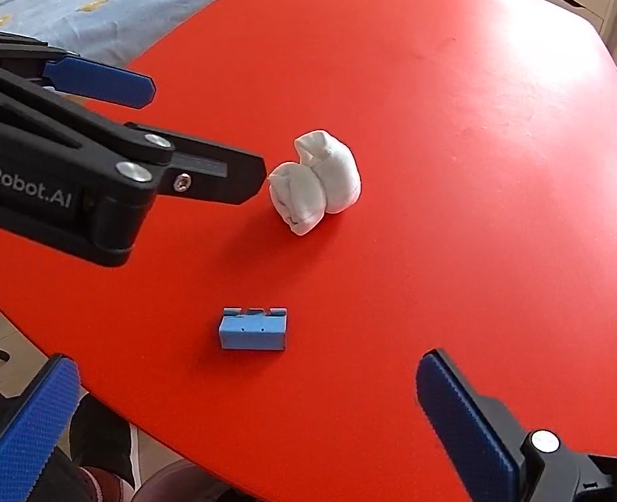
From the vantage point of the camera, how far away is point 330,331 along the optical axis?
0.202m

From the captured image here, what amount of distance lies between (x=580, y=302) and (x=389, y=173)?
15.2 cm

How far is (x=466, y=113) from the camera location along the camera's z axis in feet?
0.996

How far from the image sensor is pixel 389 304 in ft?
0.694

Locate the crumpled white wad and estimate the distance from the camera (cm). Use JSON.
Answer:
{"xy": [314, 190], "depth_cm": 21.4}

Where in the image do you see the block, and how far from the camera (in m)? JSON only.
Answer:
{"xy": [252, 331], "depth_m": 0.187}

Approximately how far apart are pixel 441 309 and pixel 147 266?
0.165m

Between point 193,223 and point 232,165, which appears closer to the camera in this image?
point 232,165

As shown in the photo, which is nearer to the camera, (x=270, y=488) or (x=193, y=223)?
(x=270, y=488)

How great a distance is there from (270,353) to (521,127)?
27.1cm

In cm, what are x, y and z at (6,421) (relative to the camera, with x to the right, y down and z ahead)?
(-6.4, 3.9, 6.5)

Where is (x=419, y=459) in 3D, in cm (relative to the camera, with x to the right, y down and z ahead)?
(5.5, 9.5, 16.7)

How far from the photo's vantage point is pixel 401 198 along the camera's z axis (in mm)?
251

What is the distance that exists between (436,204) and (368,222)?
4.9cm

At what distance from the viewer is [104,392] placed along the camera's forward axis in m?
0.178

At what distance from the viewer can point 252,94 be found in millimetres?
311

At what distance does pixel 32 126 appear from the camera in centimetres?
7.0

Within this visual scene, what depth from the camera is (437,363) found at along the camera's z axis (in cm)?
10.4
